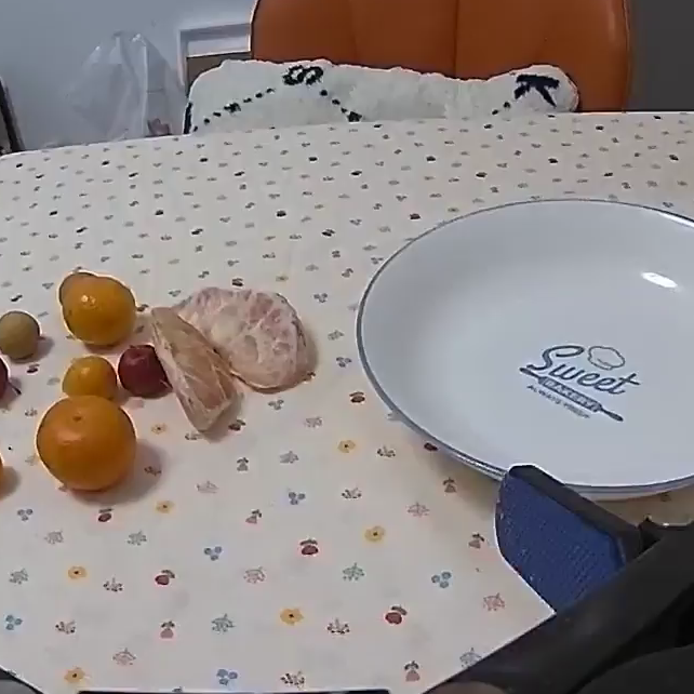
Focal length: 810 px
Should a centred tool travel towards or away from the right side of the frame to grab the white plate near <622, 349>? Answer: towards
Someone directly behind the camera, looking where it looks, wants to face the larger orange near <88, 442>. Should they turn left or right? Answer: left
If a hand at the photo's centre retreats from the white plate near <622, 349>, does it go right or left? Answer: left
